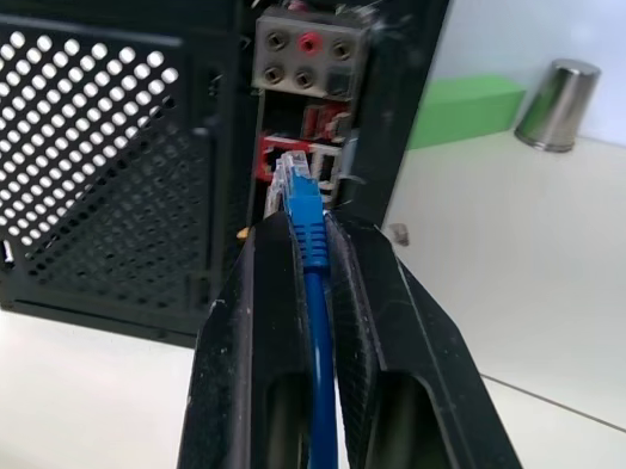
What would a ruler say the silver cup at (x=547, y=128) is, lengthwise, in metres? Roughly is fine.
Somewhere around 0.09 metres.

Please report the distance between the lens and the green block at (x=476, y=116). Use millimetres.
Estimated at 481 millimetres.

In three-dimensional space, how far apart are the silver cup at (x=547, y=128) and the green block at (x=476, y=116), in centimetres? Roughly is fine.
8 centimetres or so.

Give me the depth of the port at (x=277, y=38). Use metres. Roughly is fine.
Maybe 0.16 metres.

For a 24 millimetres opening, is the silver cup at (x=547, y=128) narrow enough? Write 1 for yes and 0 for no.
0

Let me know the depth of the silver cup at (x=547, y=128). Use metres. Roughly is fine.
It's about 0.48 metres away.

